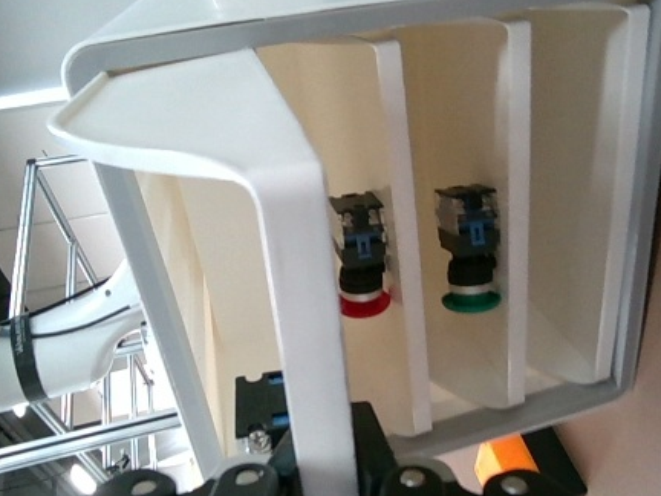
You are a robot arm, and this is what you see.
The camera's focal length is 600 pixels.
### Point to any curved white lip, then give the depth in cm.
<303, 362>, 12.0 centimeters

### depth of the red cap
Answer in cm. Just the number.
39.2

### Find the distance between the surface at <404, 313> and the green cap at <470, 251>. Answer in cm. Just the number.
6.0

